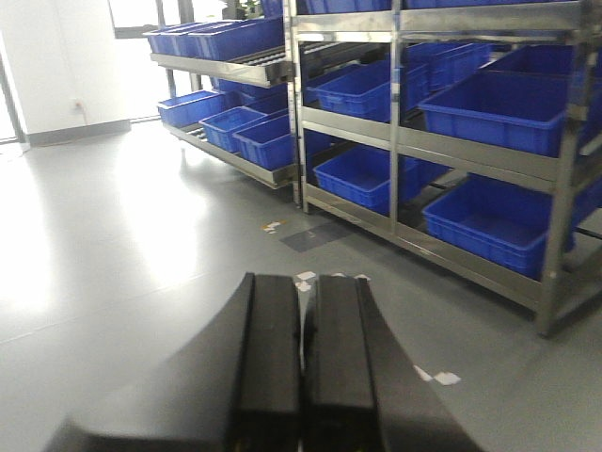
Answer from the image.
> Would the surface at column 119, row 327 be more than 300 cm from the camera in this shot? (yes/no)
No.
> distance camera the surface at column 184, row 43
Measure in cm. Use a full sentence.
Seen from the camera, the surface at column 184, row 43 lies at a depth of 291 cm.
> Depth comparison between the surface at column 583, row 269 and the surface at column 64, row 283: which is farther? Use a full sentence.
Checking the surface at column 583, row 269 against the surface at column 64, row 283, the farther from the camera turns out to be the surface at column 64, row 283.
> what is distance of the surface at column 235, row 316 to the camera
Measure in cm. Use a full sentence.
From the viewpoint of this photo, the surface at column 235, row 316 is 10 cm away.
> depth of the surface at column 303, row 366
Measure in cm. Use a full sentence.
As far as I can tell, the surface at column 303, row 366 is 8 cm from the camera.
> Estimate the distance between the camera and the surface at column 390, row 124. Measure in cm. Use a full sentence.
Looking through the camera, the surface at column 390, row 124 is about 176 cm away.
